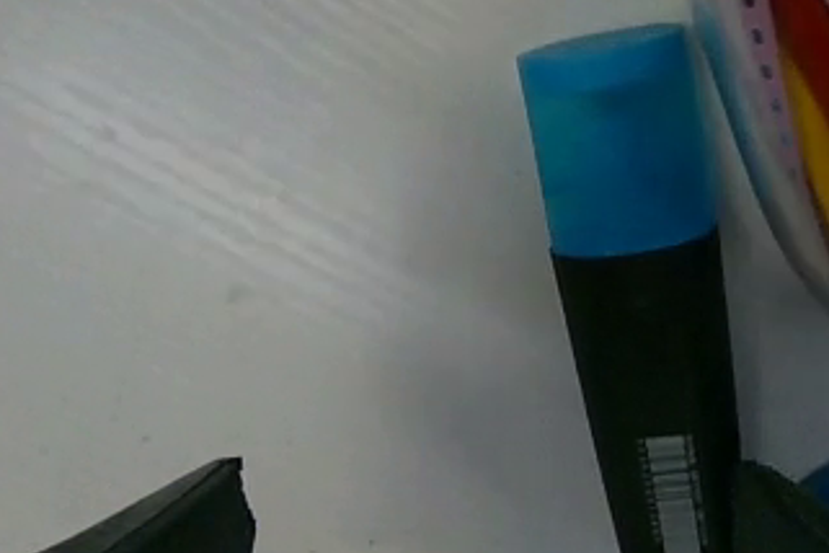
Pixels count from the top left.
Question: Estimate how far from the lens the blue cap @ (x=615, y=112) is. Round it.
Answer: 15 cm

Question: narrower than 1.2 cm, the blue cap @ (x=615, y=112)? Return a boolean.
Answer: false

